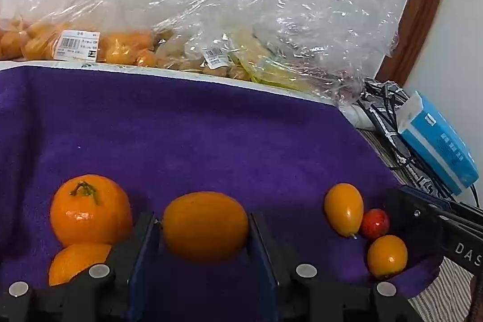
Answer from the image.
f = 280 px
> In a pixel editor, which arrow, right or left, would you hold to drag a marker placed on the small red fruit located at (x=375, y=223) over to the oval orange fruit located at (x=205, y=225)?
left
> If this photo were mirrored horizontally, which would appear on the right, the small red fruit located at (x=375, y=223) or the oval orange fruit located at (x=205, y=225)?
the oval orange fruit
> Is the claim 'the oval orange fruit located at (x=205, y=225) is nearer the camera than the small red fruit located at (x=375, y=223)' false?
no
